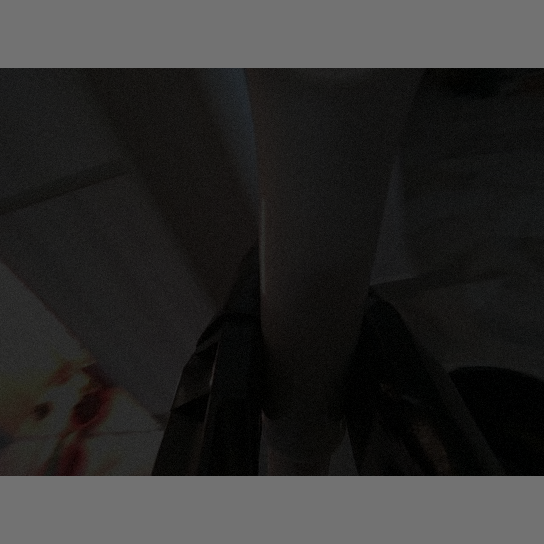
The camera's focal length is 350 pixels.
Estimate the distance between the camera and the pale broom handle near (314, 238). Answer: 56 millimetres.
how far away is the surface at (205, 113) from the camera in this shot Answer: 893 millimetres.
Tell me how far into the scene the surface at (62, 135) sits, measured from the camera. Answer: 527 millimetres.
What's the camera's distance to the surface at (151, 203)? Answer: 591 millimetres.
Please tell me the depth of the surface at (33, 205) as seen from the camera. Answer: 611 millimetres.
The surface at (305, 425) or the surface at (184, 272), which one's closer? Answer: The surface at (305, 425).
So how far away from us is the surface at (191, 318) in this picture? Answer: 755 millimetres.
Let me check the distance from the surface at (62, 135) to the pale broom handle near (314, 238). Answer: 614 millimetres.
